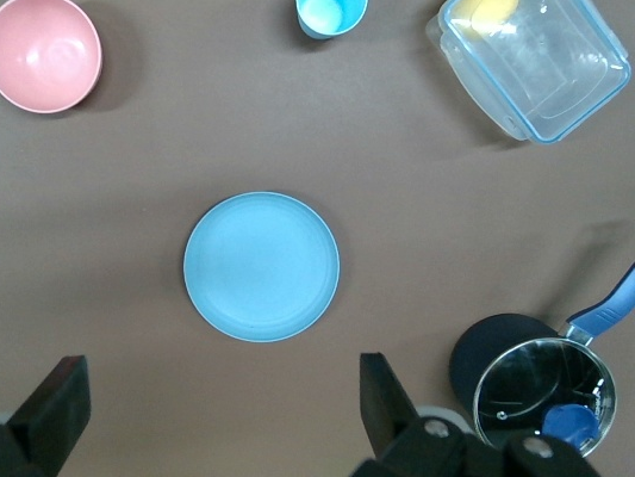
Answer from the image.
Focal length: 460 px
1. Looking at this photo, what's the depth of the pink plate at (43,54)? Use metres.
~0.563 metres
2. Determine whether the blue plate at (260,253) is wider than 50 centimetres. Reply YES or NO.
NO
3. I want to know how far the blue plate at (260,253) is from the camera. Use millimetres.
~609 millimetres
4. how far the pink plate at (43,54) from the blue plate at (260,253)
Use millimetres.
~368 millimetres
